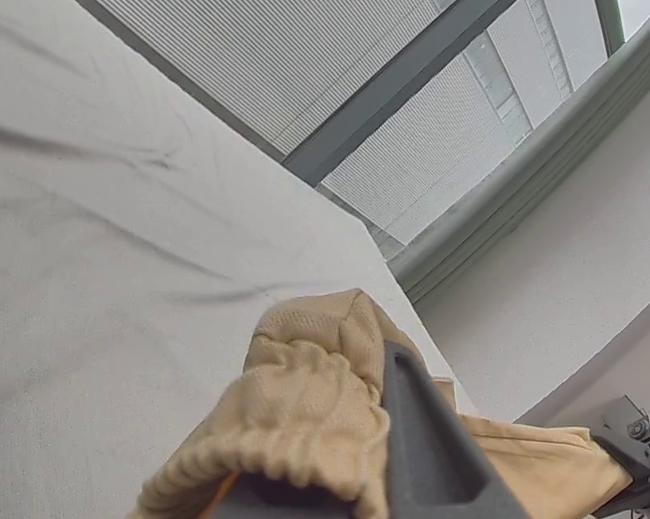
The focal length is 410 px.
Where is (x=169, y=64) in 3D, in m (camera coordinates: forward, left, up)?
(1.113, 0.488, 0.563)

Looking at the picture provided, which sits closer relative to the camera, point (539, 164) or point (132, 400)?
point (132, 400)

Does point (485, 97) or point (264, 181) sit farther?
point (485, 97)

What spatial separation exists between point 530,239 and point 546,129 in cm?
58.0

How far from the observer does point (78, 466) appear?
311mm

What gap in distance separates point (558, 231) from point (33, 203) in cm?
211.3

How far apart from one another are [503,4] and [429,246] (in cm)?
110.7

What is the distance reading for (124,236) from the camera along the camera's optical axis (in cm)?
52.4

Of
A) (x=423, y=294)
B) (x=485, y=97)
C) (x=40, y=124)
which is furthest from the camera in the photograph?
(x=423, y=294)

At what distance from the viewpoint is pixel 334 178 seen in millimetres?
1571

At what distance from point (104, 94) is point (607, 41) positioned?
2.230 metres

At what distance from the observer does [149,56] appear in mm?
1071

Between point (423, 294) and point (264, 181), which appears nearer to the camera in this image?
point (264, 181)

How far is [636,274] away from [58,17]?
2.302 metres

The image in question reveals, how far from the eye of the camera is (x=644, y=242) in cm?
165.1

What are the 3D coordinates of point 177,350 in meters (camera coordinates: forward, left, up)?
(0.489, 0.171, -0.113)

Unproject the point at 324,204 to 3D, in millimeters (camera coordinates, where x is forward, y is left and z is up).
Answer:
(1481, 4, 194)

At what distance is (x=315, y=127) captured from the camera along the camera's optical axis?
1488 mm

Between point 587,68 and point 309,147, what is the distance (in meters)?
1.483

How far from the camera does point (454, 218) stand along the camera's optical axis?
6.079ft

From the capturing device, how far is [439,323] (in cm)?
214.7

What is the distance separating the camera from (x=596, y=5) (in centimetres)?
143.1

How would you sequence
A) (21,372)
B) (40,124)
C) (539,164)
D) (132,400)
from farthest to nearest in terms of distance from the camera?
(539,164)
(40,124)
(132,400)
(21,372)
